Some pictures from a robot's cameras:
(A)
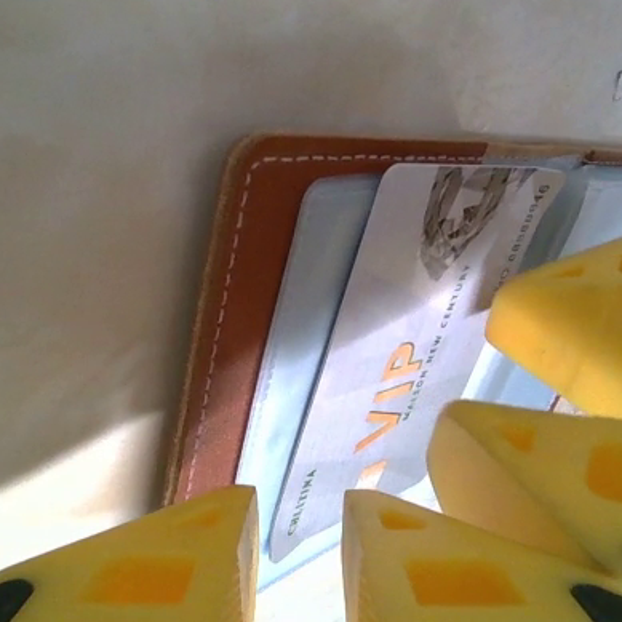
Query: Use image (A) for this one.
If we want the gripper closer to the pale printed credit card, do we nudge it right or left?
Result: right
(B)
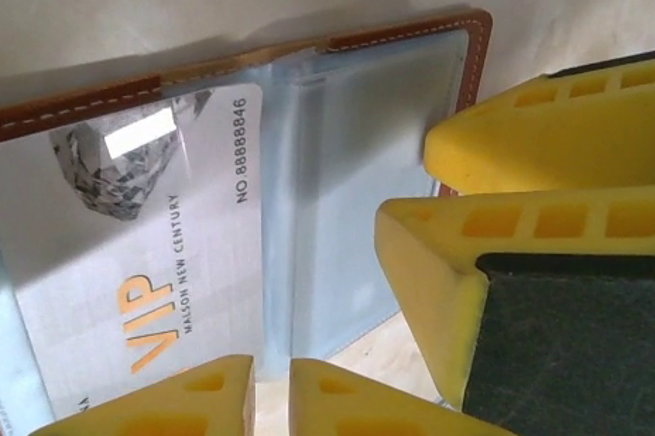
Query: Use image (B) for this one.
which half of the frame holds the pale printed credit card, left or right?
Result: left
